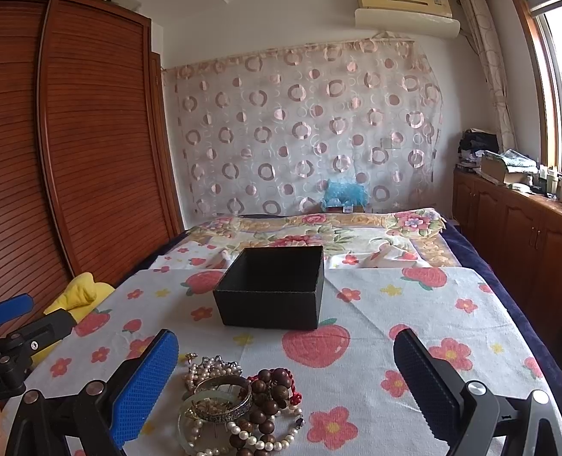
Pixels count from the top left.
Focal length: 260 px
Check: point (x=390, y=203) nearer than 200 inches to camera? Yes
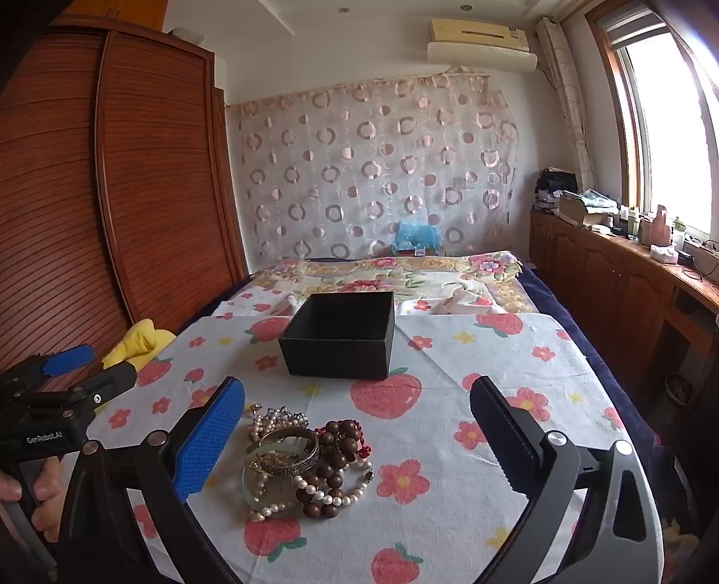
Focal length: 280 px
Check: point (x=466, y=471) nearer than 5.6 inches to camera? No
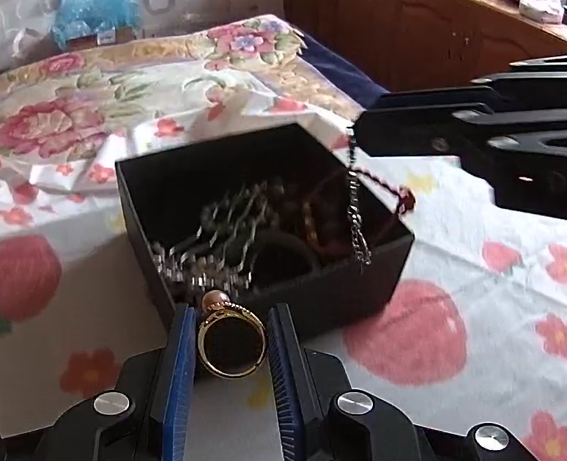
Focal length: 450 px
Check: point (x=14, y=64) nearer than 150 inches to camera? Yes
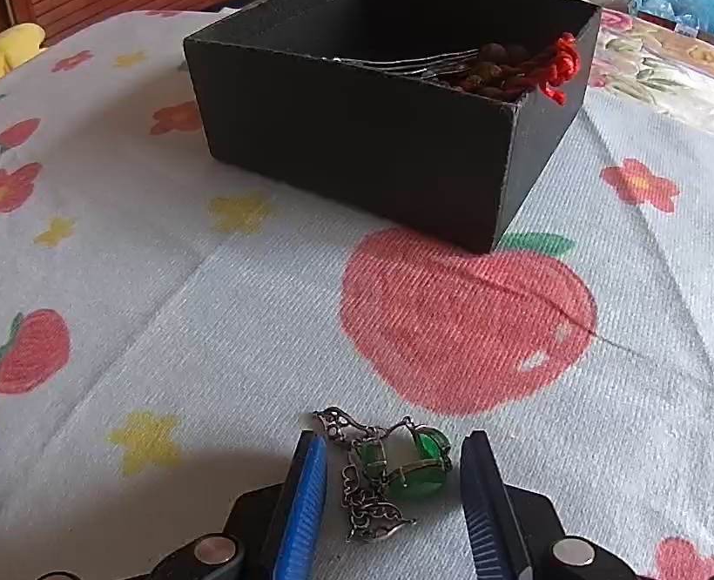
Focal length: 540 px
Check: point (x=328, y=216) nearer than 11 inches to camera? Yes
